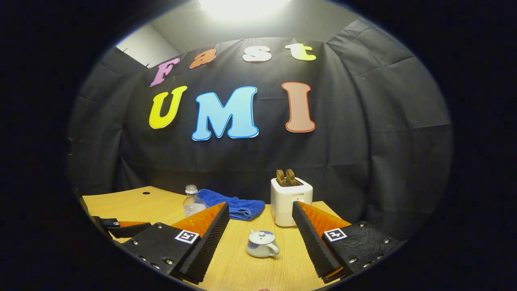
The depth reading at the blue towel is four hundred thirty-eight millimetres.
